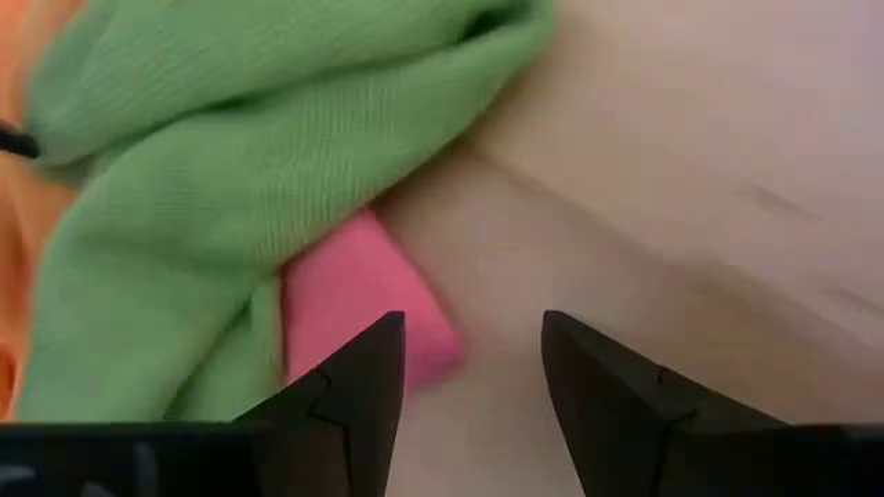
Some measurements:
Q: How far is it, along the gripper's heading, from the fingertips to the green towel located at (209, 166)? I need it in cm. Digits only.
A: 2.1
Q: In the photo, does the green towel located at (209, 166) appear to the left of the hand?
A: Yep.
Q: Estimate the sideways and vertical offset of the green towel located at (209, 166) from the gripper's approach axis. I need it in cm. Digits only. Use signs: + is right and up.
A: -7.1, 3.5
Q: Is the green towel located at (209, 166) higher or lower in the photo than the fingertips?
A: Higher.
